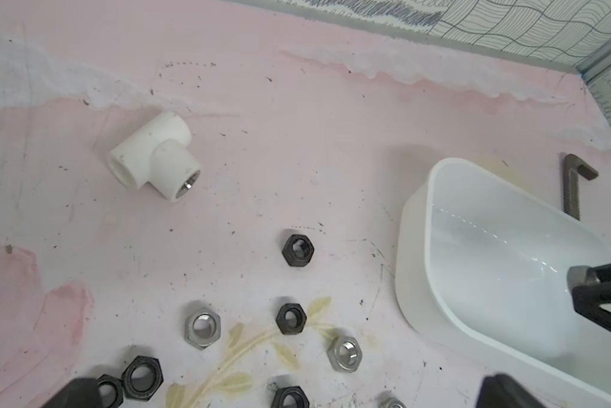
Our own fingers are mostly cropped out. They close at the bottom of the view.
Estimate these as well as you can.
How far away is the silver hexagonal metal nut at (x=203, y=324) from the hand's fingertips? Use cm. My estimate: 21.0 cm.
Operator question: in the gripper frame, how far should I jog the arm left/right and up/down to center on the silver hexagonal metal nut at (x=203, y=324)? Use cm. Go 6.3 cm left and 13.3 cm down.
